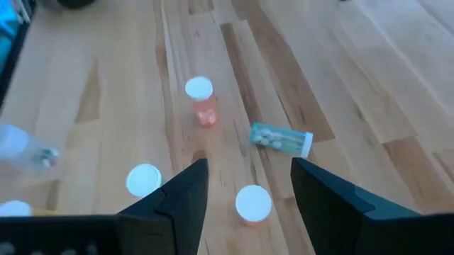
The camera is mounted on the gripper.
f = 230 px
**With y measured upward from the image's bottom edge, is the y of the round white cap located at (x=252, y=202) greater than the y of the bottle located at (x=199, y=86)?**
no

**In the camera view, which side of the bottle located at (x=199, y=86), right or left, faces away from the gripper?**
left

